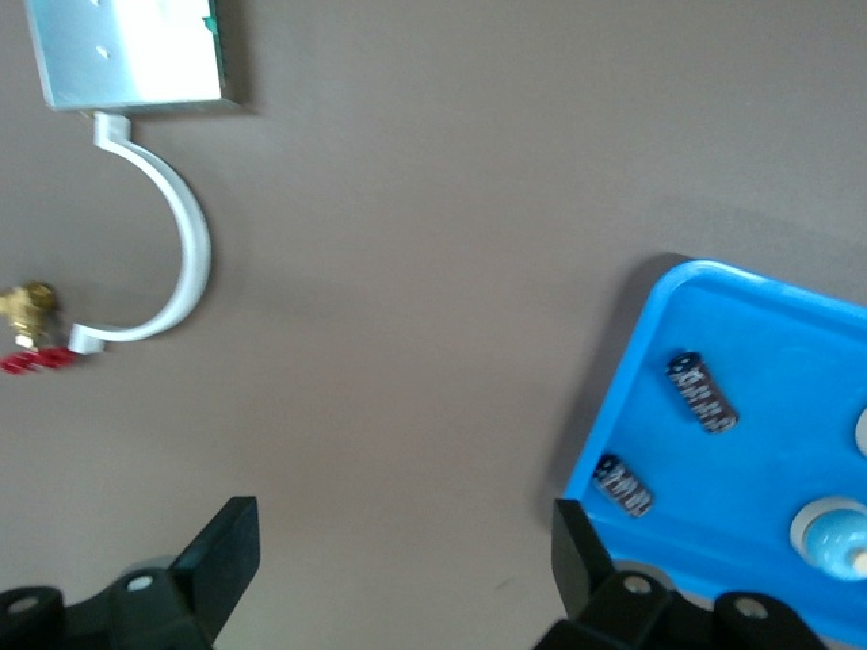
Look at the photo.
Would a rightward swipe starting at the white curved strip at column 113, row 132, as seen by the camera, head toward the electrolytic capacitor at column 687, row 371?
(A) no
(B) yes

B

Would the electrolytic capacitor have to shift left in the image to move horizontally toward the white curved strip?
(A) yes
(B) no

A

Ignoring the half of the frame that the tray at column 780, row 345 is missing from, which half remains to look at, right or left?
(A) left
(B) right

B

